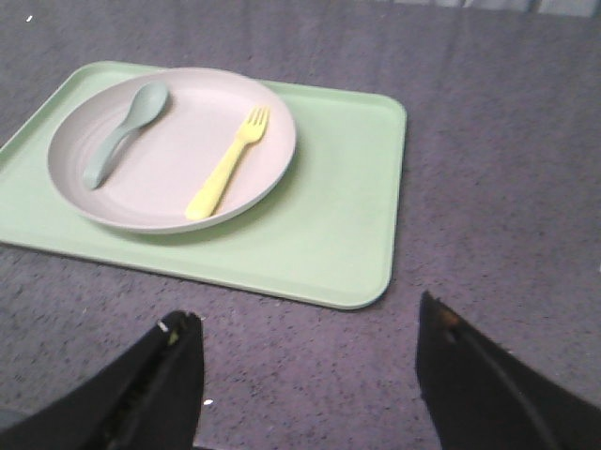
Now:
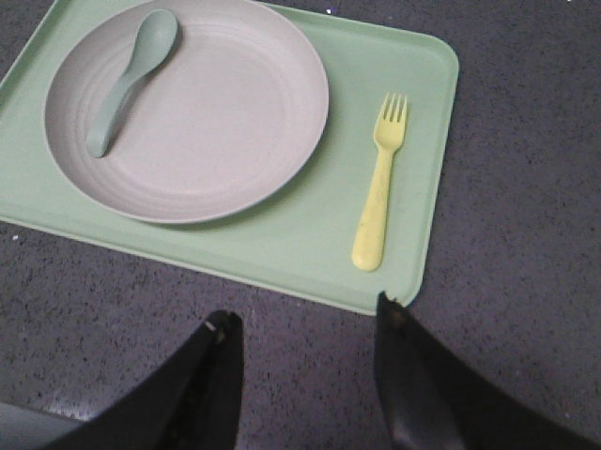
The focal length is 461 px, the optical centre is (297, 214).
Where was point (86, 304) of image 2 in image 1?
[72, 311]
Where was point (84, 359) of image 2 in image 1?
[67, 360]
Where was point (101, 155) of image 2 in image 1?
[95, 187]
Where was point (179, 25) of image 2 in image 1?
[169, 92]
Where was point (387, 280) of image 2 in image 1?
[358, 280]
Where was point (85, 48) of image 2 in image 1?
[88, 106]
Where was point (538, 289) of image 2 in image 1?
[498, 282]
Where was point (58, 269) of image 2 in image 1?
[47, 284]
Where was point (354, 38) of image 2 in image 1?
[319, 100]
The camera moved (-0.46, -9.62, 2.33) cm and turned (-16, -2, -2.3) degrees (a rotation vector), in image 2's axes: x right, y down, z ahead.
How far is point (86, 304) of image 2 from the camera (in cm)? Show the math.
Same point in image 1: (72, 311)
Lens distortion: small
With the camera's turn undone = (72, 311) rotated by (16, 2, 2.3) degrees = (94, 172)
Disparity in y = 172 - 304 = -132 px
Pixels from centre = 172 - 214 = -42 px
Depth = (focal length × move down - pixels from centre × move ahead) / disparity = (461 × (-9.62) - (-42) × 2.33) / (-132) = (-4434.82 - (-97.86)) / (-132) = -4336.96 / (-132) = 32.9 cm
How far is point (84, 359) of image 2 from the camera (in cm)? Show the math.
Same point in image 1: (67, 360)
Lens distortion: small
With the camera's turn undone = (67, 360) rotated by (16, 2, 2.3) degrees = (93, 217)
Disparity in y = 217 - 359 = -142 px
Pixels from centre = 217 - 214 = 3 px
Depth = (focal length × move down - pixels from centre × move ahead) / disparity = (461 × (-9.62) - 3 × 2.33) / (-142) = (-4434.82 - 6.99) / (-142) = -4441.81 / (-142) = 31.3 cm
